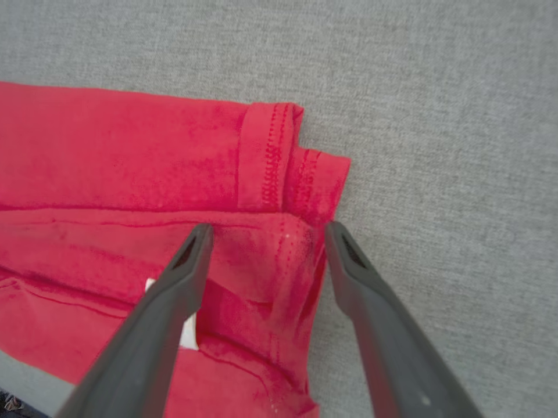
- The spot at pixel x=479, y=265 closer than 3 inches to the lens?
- no
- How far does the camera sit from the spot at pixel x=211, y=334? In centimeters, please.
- 13.3 centimeters
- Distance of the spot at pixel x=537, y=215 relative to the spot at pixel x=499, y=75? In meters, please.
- 0.058 meters
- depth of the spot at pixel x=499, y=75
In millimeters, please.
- 119 millimeters
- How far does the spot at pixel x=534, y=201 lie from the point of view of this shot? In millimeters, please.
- 117 millimeters
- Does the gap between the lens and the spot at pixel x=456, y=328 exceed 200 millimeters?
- no
